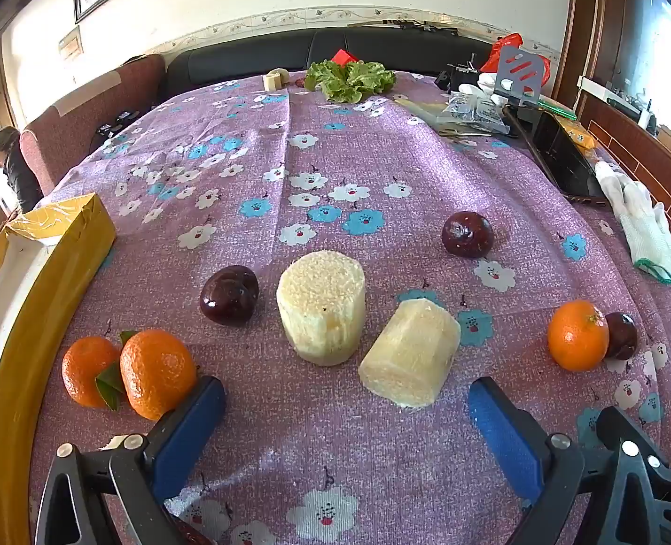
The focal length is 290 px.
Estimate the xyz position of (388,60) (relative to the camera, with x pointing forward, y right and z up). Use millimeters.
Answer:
(1042, 225, 977)

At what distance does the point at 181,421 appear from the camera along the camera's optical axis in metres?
0.07

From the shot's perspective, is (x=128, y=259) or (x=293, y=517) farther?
(x=128, y=259)

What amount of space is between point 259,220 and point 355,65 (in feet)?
1.10

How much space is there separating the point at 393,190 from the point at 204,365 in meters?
0.16

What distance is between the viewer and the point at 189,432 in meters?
0.07

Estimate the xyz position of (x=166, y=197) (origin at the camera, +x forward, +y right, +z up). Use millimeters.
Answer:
(206, -141, 65)

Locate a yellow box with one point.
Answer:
(35,280)

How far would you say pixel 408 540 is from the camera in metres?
0.07

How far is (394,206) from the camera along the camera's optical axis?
0.599 ft

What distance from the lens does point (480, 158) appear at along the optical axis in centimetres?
22.2

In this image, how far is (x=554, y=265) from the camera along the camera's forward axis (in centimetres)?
14.3

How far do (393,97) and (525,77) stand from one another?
18.8 cm

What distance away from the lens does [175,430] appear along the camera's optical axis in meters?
0.07

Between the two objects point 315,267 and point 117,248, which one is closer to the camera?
point 315,267

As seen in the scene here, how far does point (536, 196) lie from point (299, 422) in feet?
0.77

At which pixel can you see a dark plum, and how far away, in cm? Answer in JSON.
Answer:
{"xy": [230, 295], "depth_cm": 12.0}

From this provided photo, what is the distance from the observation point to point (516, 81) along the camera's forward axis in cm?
23.6

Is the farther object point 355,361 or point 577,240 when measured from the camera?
point 577,240

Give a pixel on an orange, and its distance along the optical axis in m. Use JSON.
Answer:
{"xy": [578, 336], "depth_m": 0.091}
